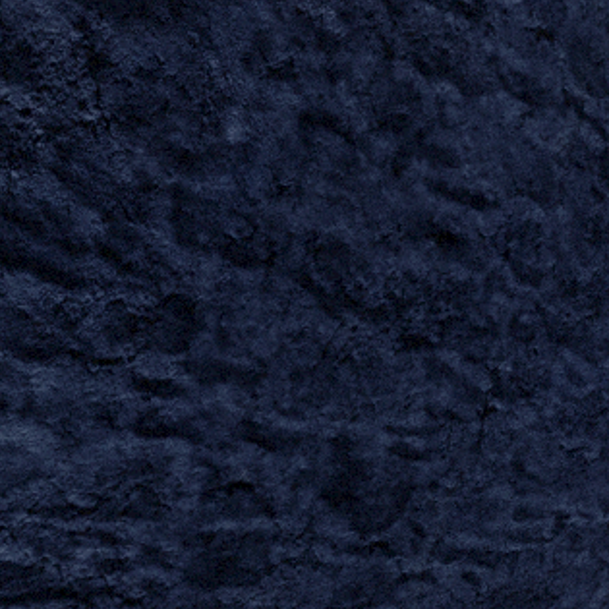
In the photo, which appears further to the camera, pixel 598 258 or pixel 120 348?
pixel 598 258

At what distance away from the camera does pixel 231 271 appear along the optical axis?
1877mm

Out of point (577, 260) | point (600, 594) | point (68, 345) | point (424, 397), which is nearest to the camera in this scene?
point (68, 345)

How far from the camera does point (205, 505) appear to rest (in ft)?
6.43

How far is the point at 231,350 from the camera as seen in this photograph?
1913mm

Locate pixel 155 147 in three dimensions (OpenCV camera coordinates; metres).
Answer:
(-0.37, -0.39, 1.76)

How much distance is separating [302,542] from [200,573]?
1.13 ft

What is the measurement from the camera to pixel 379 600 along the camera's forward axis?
2.28 meters

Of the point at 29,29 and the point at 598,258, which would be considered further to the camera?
the point at 598,258

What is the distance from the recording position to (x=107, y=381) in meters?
1.81

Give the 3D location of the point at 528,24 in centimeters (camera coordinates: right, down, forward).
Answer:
(76, -94, 209)

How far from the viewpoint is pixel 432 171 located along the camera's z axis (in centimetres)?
205

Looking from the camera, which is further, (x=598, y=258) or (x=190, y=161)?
(x=598, y=258)

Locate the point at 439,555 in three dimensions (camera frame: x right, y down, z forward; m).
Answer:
(0.54, 1.02, 2.34)

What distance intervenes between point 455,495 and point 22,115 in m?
1.83

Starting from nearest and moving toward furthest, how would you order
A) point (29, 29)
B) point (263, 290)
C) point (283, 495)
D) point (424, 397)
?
1. point (29, 29)
2. point (263, 290)
3. point (283, 495)
4. point (424, 397)

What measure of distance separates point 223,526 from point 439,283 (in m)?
1.08

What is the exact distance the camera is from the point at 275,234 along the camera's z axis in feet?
6.25

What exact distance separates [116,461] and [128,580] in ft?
1.30

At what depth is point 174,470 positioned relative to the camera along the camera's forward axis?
1.91m

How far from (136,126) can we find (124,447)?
0.87m

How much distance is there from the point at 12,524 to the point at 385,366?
3.83 ft

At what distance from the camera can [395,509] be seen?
2221 millimetres
